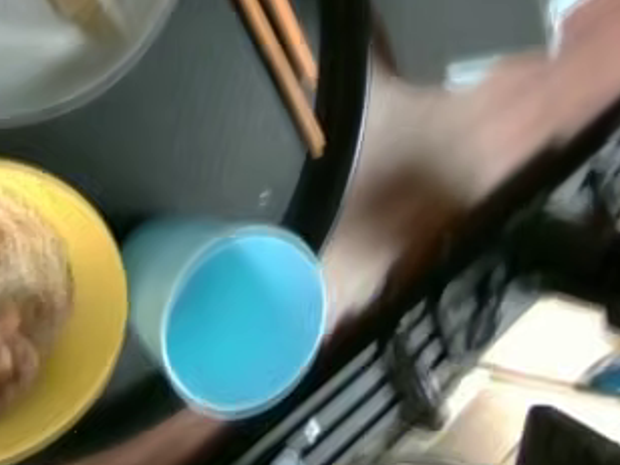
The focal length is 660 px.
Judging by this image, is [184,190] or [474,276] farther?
[474,276]

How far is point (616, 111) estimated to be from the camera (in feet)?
1.82

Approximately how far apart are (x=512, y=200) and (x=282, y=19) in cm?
24.4

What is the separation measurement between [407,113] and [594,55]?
19.9 centimetres

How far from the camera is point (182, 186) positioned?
326 millimetres

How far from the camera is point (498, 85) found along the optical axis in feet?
1.51

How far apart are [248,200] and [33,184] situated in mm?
126

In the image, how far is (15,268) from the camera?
0.27 m

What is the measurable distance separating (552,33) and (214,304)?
0.671ft

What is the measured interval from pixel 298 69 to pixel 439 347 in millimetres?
207

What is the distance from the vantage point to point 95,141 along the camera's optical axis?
294 millimetres

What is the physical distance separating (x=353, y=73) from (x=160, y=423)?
0.701ft

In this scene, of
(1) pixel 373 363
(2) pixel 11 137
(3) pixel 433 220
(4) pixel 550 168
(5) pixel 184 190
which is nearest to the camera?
(2) pixel 11 137

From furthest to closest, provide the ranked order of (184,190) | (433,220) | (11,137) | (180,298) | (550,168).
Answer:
(550,168)
(433,220)
(184,190)
(180,298)
(11,137)

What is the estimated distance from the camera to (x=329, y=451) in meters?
0.41

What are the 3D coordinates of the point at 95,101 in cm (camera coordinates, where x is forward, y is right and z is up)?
(29.0, -9.9, 6.0)

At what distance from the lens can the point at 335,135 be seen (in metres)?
0.37

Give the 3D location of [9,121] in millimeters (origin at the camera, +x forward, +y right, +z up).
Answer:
(254, -123, 45)

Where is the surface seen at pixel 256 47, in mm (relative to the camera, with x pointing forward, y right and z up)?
(336, -28, 96)

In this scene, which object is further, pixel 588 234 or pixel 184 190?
pixel 588 234

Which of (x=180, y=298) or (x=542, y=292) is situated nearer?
(x=180, y=298)

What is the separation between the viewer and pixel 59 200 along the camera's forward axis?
0.26 meters

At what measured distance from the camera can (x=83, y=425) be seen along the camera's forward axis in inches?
12.37
